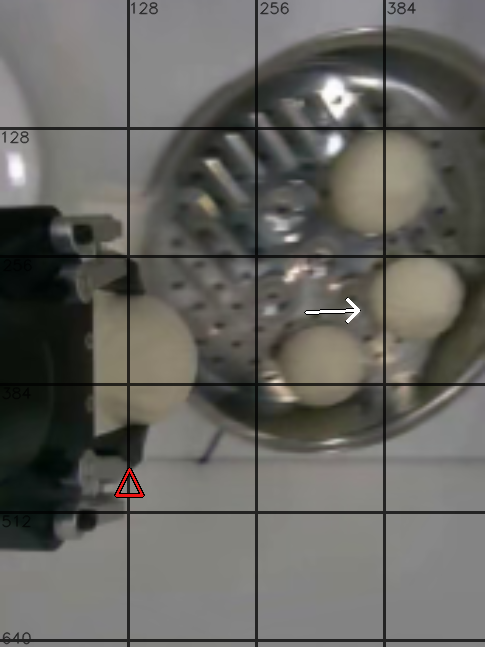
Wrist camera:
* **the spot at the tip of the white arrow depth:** 39.7cm
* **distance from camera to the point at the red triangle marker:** 54.8cm
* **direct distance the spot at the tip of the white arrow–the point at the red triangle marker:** 36.4cm
